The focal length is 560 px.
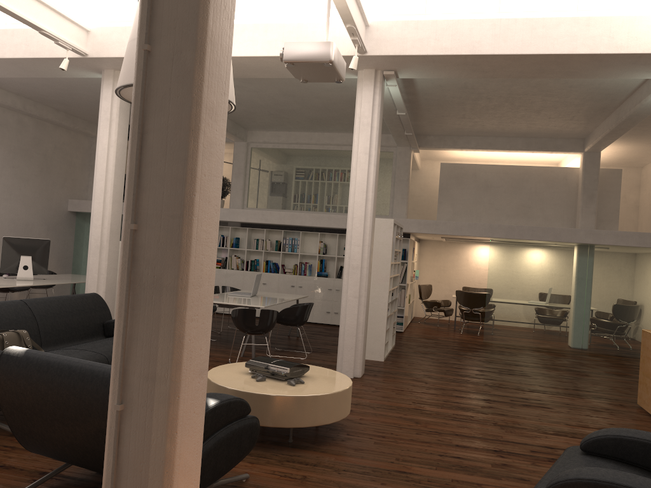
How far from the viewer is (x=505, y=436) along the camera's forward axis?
657cm

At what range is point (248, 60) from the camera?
9.15m

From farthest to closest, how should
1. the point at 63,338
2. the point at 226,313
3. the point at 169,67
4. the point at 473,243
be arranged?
the point at 473,243, the point at 226,313, the point at 63,338, the point at 169,67

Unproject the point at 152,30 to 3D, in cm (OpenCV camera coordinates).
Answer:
(-92, -113, 300)

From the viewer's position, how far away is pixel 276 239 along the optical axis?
16001 millimetres

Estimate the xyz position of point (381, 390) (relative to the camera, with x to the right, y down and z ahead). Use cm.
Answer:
(84, 218, 838)

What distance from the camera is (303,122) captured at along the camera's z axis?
14.8 metres

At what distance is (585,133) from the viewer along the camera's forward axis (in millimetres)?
13798

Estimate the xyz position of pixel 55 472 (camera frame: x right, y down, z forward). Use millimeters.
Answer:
(-2151, 1822, 4494)

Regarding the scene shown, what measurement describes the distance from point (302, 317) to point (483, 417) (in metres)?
4.08

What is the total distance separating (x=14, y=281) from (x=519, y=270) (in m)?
11.5

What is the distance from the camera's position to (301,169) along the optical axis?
16.2 m

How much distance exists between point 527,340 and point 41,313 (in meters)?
11.2

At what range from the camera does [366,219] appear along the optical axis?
30.0ft

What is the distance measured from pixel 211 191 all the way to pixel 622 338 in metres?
13.3

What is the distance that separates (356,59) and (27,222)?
36.9 ft

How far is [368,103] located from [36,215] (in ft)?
35.4

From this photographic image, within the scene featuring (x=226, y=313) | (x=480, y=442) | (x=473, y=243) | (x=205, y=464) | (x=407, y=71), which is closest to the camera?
(x=205, y=464)

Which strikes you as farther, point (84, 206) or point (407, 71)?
point (84, 206)

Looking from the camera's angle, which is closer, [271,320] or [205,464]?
[205,464]

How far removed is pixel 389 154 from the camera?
15641mm

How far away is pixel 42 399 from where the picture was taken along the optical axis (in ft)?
12.8
